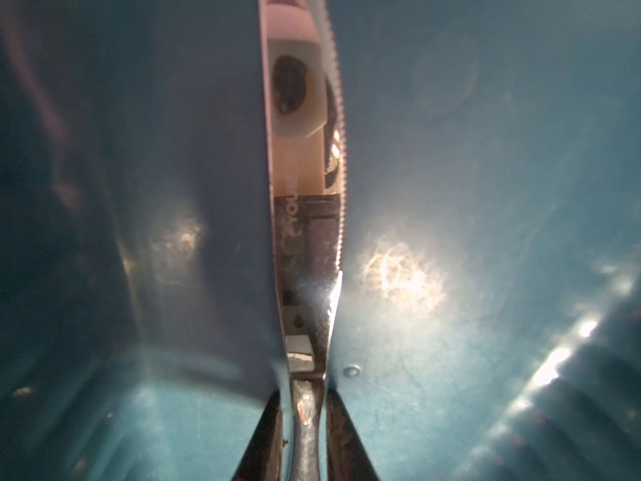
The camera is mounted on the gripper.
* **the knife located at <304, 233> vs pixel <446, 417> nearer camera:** The knife located at <304, 233>.
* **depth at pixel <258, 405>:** 0.088 m.
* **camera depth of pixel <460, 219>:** 0.063 m.
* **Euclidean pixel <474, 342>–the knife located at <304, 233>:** 0.065 m.
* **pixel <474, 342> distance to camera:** 0.084 m.
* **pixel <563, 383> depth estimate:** 0.092 m.
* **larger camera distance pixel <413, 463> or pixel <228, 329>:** Pixel <413, 463>.
